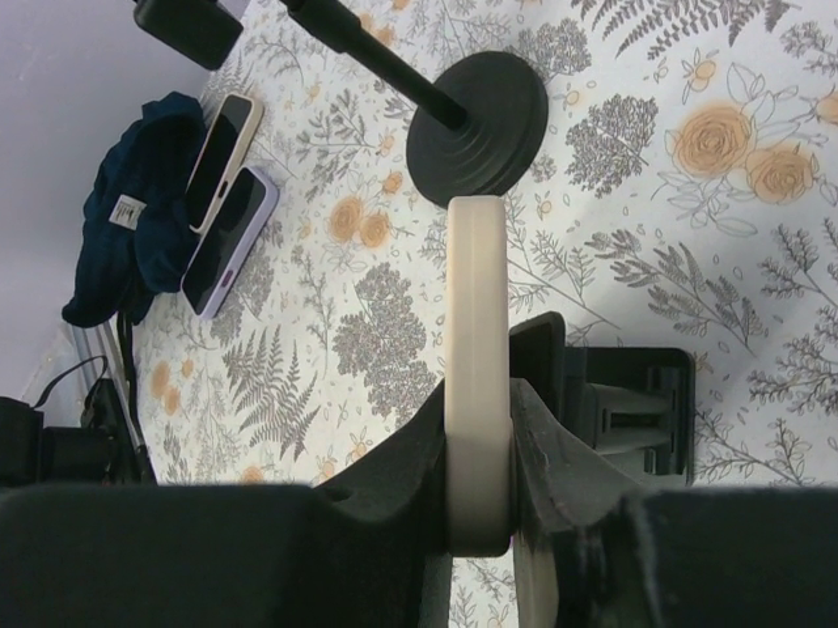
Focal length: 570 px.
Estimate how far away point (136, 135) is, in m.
0.578
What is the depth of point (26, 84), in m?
0.613
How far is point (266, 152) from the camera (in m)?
0.562
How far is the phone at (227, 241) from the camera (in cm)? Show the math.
Actual span ≈ 15.0 cm
Opposite edges: (192, 307), (263, 175)
Span in the image = √((263 - 192)² + (307 - 175)²) = 150 px
Depth = focal length · actual span / span in the image = 570 · 15.0 / 150 = 57.0 cm
